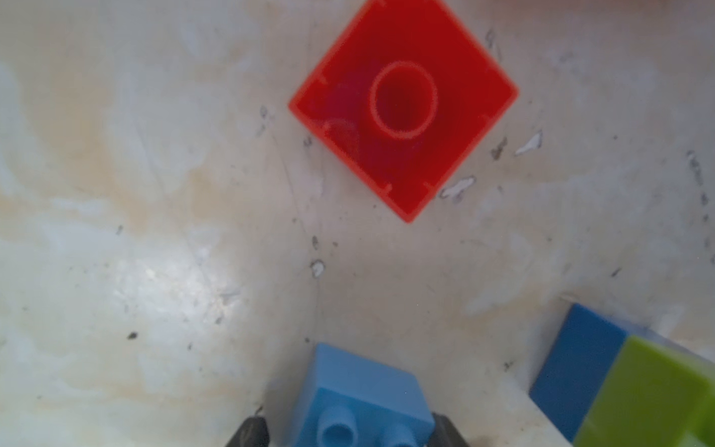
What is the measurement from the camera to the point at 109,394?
9.4 cm

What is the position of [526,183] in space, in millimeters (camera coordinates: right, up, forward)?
(46, 10, 95)

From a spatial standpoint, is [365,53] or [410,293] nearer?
[365,53]

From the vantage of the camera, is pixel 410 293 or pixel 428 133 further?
pixel 410 293

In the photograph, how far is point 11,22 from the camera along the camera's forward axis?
3.01 inches

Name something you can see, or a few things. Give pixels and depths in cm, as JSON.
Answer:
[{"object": "red brick", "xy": [404, 95], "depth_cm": 7.5}, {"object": "lime brick", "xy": [646, 408], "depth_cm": 7.9}, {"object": "dark blue brick", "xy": [573, 367], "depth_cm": 9.6}, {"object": "light blue brick", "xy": [359, 435], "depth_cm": 8.0}]

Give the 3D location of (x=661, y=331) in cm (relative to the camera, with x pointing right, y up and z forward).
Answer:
(9.5, -3.1, 10.7)

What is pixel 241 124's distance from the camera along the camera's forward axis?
0.085m

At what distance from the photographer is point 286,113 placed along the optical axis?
0.086 m

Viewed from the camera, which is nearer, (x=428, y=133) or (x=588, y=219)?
(x=428, y=133)

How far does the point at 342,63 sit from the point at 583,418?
0.334 feet

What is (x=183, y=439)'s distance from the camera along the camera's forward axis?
9.9 cm

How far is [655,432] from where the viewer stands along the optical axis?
76 millimetres

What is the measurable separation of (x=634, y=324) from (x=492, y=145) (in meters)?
0.069

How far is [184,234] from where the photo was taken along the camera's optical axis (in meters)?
0.089

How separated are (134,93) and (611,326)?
13.3cm

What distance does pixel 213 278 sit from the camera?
91mm
